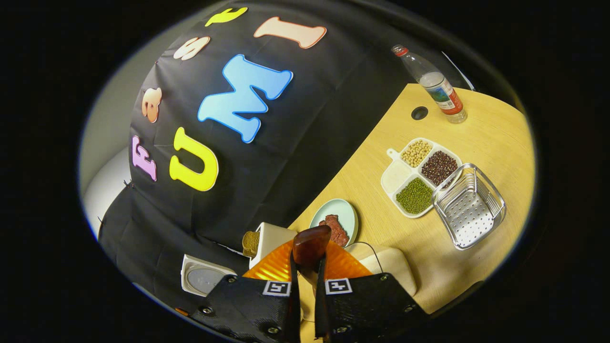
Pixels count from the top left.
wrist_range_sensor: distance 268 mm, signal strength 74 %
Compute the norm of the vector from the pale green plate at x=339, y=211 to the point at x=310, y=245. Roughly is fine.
0.36 metres.

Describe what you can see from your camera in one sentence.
A gripper with orange parts reaches toward a light wooden table holding a plate of reddish food, a divided dish of beans or grains, a metal basket and a bottle, with colourful letters on a black cloth behind.

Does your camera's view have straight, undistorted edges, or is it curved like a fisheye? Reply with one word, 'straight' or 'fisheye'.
fisheye

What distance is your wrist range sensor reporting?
The wrist range sensor is reporting 268 mm.

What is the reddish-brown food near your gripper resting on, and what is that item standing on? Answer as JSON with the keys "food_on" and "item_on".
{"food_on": "pale green plate", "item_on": "wooden table"}

